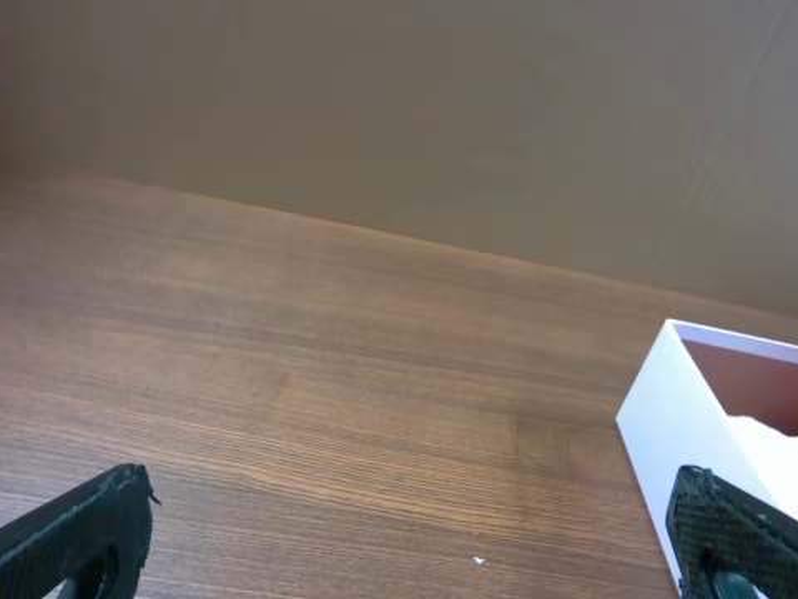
the box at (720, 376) distance along gripper axis (mm): 243
the box offset from gripper (L/R) (mm; positive means left): -215
